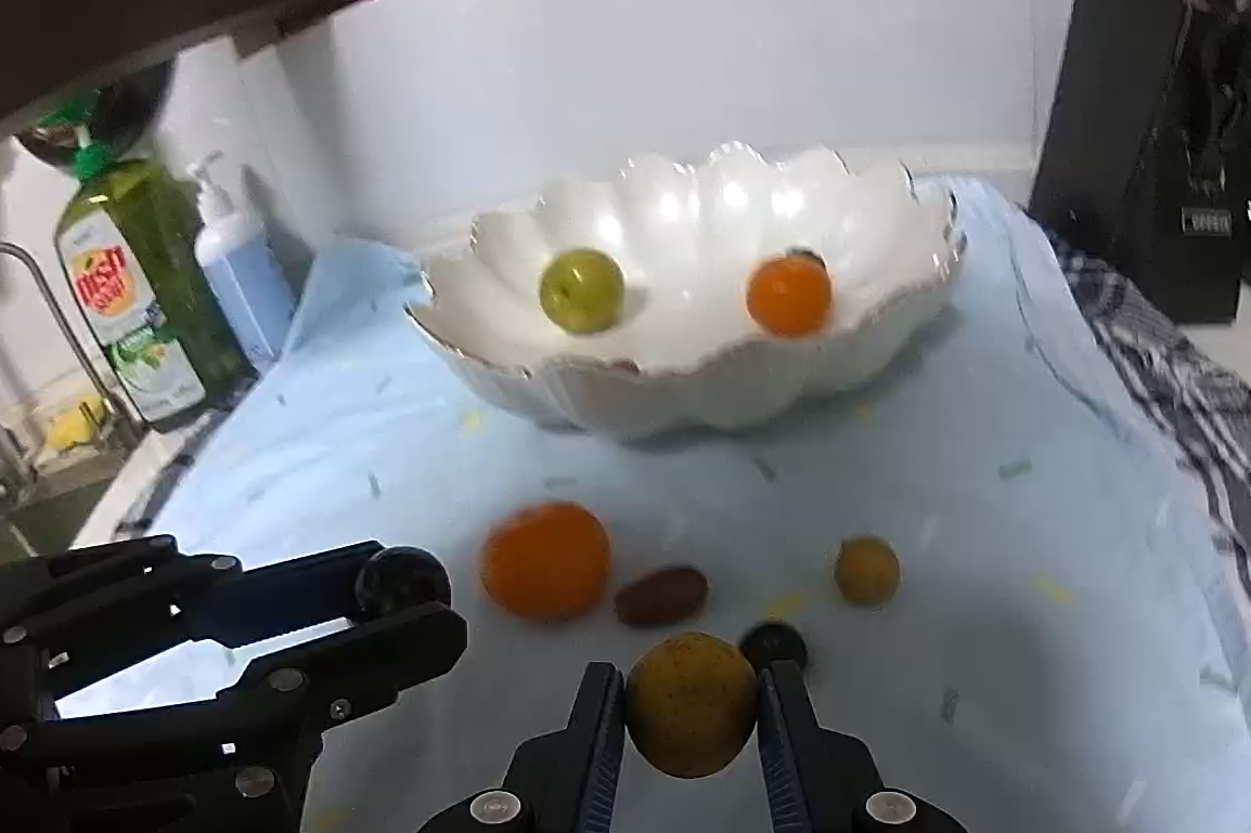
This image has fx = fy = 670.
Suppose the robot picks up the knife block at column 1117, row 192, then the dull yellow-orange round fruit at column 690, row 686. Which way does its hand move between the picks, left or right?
Left

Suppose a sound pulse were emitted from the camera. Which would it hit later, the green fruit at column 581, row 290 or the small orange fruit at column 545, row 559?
The green fruit

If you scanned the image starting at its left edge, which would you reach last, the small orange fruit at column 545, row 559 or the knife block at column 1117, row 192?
The knife block

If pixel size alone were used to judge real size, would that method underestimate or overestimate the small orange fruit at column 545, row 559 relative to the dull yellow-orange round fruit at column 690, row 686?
Underestimate

